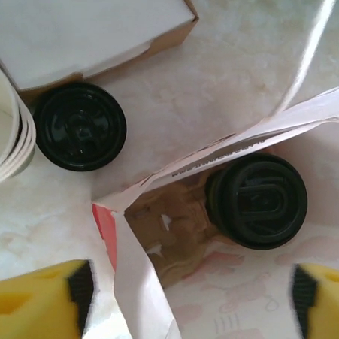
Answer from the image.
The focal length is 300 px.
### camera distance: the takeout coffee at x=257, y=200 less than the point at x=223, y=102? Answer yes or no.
yes

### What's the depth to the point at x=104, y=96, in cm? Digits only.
31.0

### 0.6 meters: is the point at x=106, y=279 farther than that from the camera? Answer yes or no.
no

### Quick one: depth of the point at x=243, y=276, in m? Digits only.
0.265

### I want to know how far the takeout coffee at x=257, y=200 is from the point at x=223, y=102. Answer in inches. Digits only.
6.9

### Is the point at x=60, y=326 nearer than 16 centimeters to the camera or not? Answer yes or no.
yes

